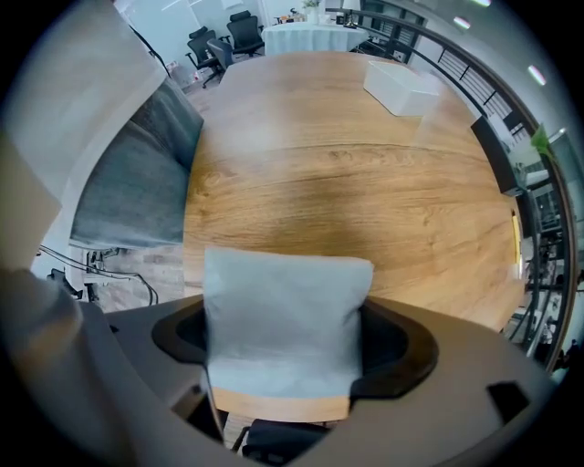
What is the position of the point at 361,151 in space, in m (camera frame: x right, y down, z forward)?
(0.114, -0.125, 0.188)

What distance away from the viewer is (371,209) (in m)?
0.17

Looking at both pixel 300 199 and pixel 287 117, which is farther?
pixel 287 117

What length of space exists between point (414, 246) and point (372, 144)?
0.17m

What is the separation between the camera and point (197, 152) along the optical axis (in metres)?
0.23

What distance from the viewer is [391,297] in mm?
151

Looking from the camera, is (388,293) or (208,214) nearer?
(388,293)

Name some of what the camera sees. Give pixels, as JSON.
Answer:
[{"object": "pale grey-blue packet", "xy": [284, 315]}]

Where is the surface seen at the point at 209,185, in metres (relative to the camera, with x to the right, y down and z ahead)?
(-0.135, -0.075, 0.207)

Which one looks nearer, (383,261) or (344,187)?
(383,261)

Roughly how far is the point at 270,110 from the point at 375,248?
0.31m

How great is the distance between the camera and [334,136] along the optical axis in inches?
7.79

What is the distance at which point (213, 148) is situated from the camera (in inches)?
8.71

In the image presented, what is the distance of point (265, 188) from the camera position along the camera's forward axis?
19.4 cm

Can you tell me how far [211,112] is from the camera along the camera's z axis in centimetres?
24.6

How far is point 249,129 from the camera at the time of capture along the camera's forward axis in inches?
8.62

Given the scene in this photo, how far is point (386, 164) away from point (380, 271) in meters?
0.16

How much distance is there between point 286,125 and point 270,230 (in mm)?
190
